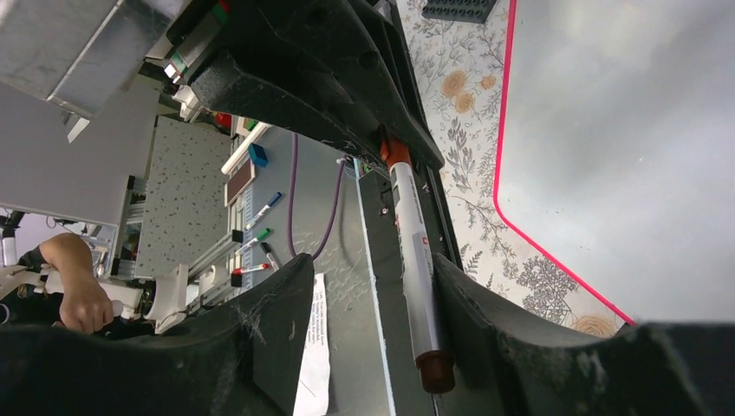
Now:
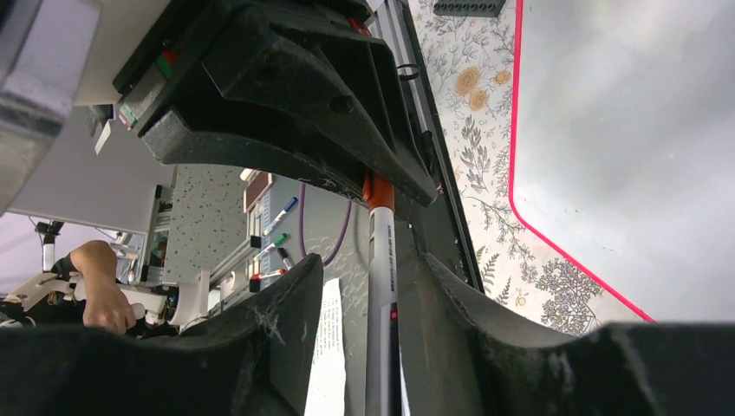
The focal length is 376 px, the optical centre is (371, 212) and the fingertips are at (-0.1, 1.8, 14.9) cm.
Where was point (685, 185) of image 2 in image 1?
[652, 189]
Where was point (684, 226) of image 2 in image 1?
[651, 228]
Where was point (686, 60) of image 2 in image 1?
[656, 72]
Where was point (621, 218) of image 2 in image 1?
[597, 219]
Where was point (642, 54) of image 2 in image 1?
[618, 64]
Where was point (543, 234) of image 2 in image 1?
[524, 233]
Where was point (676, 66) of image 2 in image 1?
[645, 75]
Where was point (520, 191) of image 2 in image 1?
[504, 192]
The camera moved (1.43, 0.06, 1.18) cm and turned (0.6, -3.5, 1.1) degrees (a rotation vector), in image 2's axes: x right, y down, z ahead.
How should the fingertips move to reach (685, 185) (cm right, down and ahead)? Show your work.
Same point in image 1: (652, 189)
Lens distortion: small
With the camera's turn undone = (652, 189) rotated by (-0.6, 3.5, -1.1) degrees = (689, 186)
Shift in x = 689 − 685 = 4 px, too small to triangulate
Depth by eye ≈ 21.0 cm
Right of the camera ≈ 17.8 cm
Down from the camera ≈ -1.6 cm
From the fingertips = (right, down, depth) − fingertips = (17.8, -1.6, 21.0) − (-0.1, 1.8, 14.9) = (17.9, -3.4, 6.1) cm
Between the fingers? no
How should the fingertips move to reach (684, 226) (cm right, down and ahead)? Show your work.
Same point in image 1: (651, 228)
Lens distortion: small
With the camera's turn undone = (651, 228) rotated by (-0.6, 3.5, -1.1) degrees = (689, 227)
Shift in x = 689 − 684 = 5 px, too small to triangulate
Depth by eye ≈ 22.0 cm
Right of the camera ≈ 18.6 cm
Down from the camera ≈ 0.8 cm
From the fingertips = (right, down, depth) − fingertips = (18.6, 0.8, 22.0) − (-0.1, 1.8, 14.9) = (18.7, -1.0, 7.1) cm
Between the fingers? no
